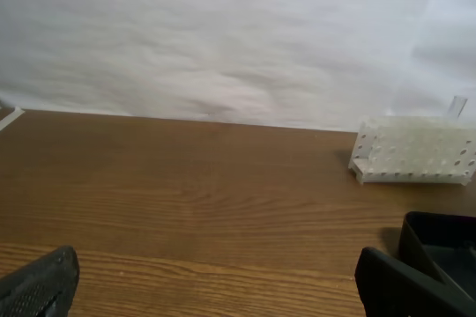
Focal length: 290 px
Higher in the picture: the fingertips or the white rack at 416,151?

the white rack at 416,151

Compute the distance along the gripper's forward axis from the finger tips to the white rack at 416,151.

331 millimeters

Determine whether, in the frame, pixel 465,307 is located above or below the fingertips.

below

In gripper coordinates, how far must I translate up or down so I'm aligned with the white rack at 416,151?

down 105 millimeters

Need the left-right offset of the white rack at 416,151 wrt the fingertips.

right 280 millimeters

